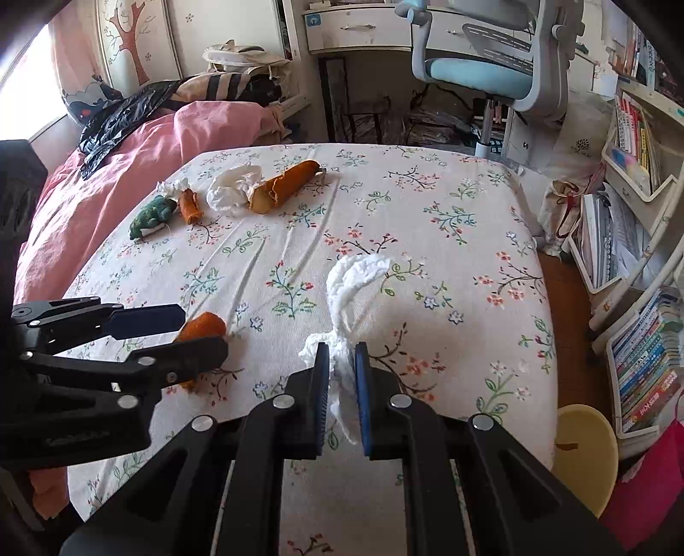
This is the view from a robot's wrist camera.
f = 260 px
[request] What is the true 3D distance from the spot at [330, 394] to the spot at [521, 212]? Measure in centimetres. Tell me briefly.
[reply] It's about 23.3 cm.
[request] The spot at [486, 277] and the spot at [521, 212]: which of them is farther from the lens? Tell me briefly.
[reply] The farther one is the spot at [521, 212].
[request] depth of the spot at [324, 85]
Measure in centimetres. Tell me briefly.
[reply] Approximately 95.6 cm.
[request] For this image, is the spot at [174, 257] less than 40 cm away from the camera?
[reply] yes
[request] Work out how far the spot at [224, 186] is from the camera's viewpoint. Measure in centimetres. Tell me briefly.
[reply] That's 23.7 cm.
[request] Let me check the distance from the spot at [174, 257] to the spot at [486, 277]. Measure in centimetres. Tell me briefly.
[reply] ~26.6 cm
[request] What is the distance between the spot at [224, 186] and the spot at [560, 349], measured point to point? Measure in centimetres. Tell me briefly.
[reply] Close to 81.2 cm.
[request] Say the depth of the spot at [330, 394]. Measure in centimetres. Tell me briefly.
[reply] About 12.1 cm.
